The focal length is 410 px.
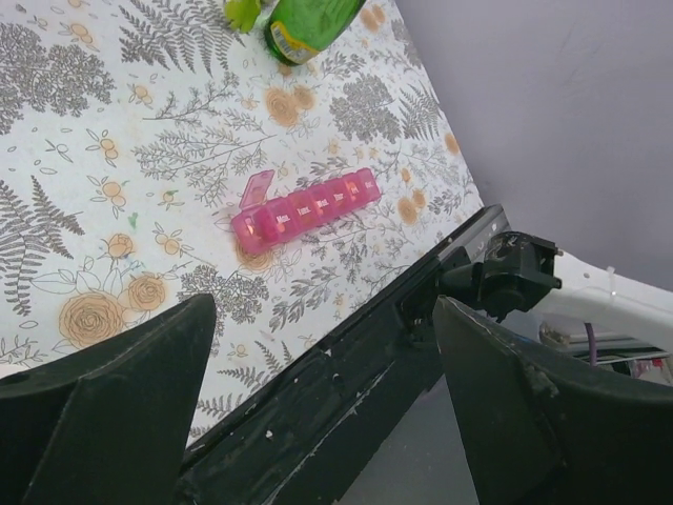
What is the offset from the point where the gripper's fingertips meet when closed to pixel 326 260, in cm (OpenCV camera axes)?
(0.0, -1.4, 29.0)

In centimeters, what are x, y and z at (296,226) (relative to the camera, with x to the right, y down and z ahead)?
(-3.1, -2.8, 39.3)

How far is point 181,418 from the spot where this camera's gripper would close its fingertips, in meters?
0.059

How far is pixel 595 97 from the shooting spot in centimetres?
61.1

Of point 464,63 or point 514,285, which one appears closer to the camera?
point 514,285

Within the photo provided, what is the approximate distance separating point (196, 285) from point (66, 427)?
0.905 ft

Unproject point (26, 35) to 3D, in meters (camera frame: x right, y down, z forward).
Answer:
(-0.217, -0.159, 0.294)

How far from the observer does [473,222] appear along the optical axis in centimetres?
69.8

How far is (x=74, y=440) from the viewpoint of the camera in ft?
0.225

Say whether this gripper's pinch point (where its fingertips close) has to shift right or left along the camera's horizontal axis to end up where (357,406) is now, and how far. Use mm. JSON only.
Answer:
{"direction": "right", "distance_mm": 31}

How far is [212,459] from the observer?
313mm

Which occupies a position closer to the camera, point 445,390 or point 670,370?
point 445,390

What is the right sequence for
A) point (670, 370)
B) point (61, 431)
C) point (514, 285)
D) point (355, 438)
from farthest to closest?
1. point (670, 370)
2. point (514, 285)
3. point (355, 438)
4. point (61, 431)

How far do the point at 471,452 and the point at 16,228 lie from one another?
0.292 m

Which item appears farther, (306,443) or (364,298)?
(364,298)

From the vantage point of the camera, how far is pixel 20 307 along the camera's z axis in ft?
0.832

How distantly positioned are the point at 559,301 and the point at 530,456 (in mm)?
429

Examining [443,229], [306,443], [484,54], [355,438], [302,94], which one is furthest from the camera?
[484,54]

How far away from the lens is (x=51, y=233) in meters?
0.274

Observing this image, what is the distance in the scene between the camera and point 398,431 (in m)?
0.451

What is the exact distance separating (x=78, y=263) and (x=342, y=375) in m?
0.259

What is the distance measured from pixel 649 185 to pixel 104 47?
729mm

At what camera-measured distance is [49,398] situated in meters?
0.063

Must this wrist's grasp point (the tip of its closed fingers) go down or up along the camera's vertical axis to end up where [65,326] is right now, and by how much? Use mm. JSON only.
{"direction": "down", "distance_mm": 28}

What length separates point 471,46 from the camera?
0.683 metres

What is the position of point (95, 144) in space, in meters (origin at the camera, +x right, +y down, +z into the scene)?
(-0.176, -0.084, 0.308)

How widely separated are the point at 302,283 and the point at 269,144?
0.483 ft
